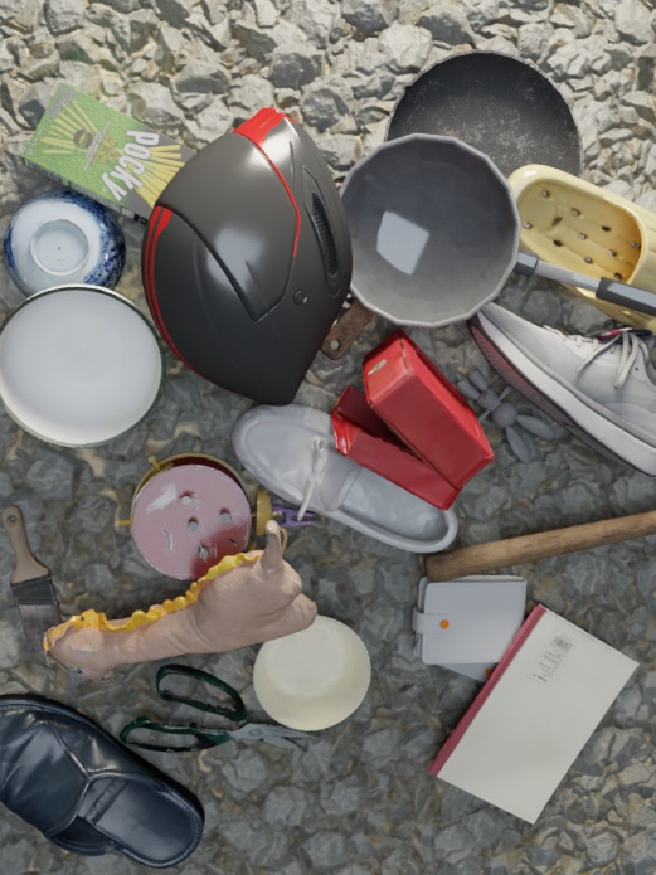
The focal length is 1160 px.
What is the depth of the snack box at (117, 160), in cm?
107.5
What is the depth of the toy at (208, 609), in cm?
107.2
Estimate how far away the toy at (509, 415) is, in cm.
118.0
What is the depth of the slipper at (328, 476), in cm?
114.3
